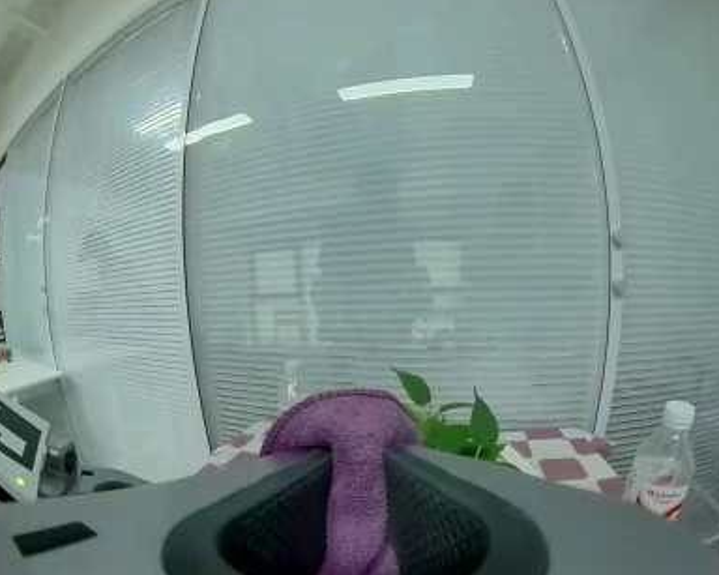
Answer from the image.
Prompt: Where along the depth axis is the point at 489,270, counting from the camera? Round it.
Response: Approximately 59 centimetres.

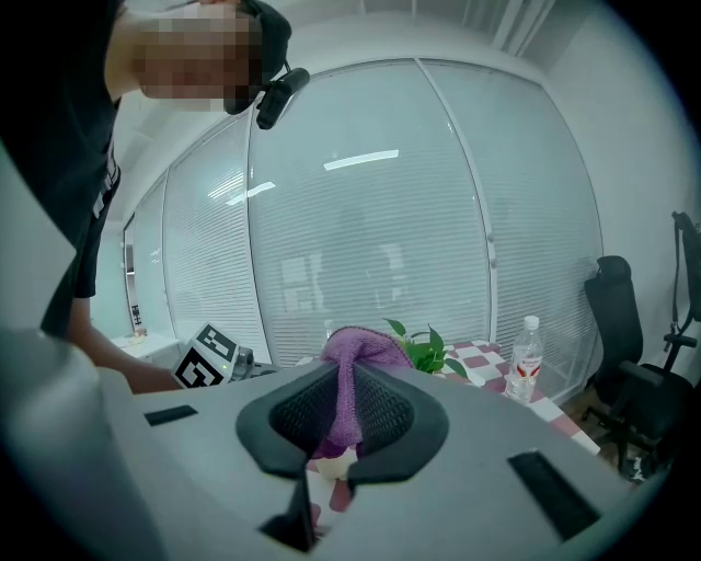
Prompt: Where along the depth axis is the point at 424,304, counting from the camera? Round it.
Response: Approximately 66 centimetres.

